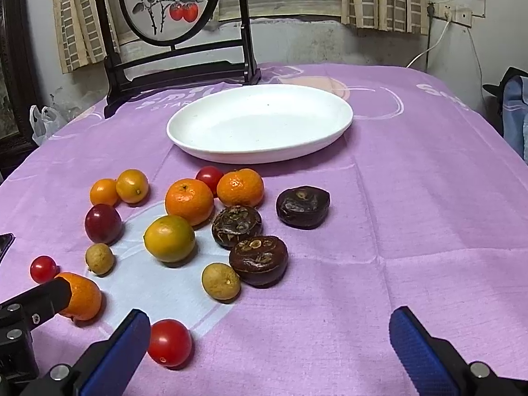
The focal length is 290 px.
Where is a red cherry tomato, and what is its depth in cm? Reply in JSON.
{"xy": [171, 343], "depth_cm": 15.1}
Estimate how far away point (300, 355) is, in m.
0.162
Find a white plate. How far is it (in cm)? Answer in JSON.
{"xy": [256, 123], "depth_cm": 39.8}
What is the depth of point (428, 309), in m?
0.169
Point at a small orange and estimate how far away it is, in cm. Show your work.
Location: (188, 199)
Edges: (168, 188), (212, 211)
Apparent size = √((212 - 168)² + (211 - 188)²) = 50 px
Real size ≈ 4.5 cm
Distance from the camera = focal length × real size / apparent size = 290 × 4.5 / 50 = 26.1 cm
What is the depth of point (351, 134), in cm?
35.9
